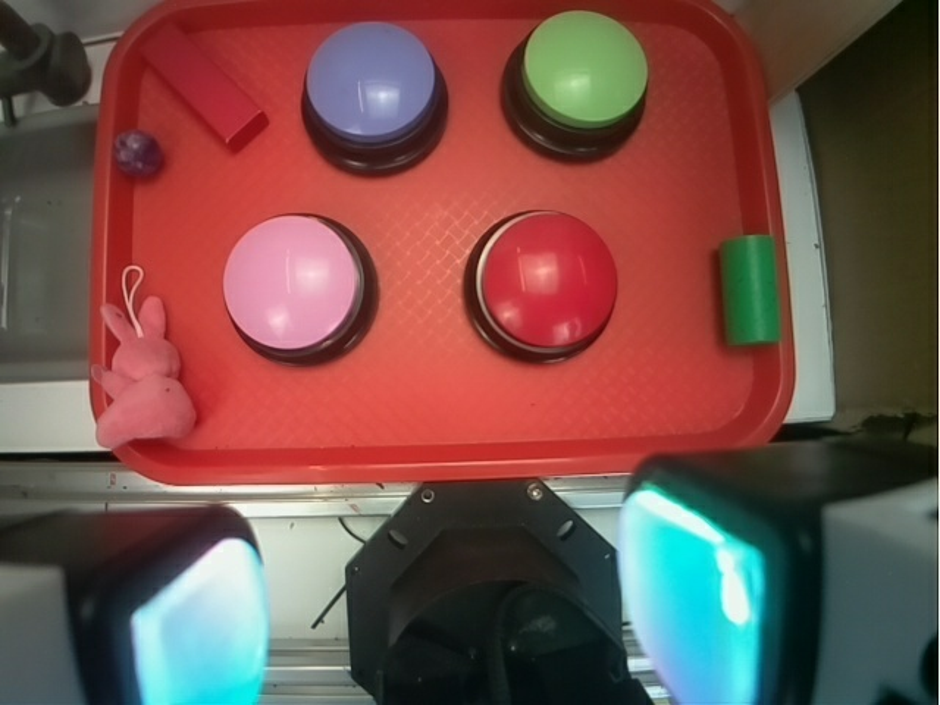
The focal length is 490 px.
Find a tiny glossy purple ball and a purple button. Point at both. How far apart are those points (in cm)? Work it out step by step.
Tiny glossy purple ball: at (137, 150), depth ≈ 26.1 cm
Purple button: at (373, 85), depth ≈ 25.5 cm
Gap in the image plane ≈ 13.9 cm
Depth gap = 26.1 - 25.5 = 0.6 cm
Total distance = √(gap in the image plane² + depth gap²) = √(13.9² + 0.6²) = 13.9 cm
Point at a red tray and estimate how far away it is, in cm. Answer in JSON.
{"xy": [426, 404], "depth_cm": 28.3}
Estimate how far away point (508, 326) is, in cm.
26.7
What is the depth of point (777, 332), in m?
0.275
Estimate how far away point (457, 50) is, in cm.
29.2
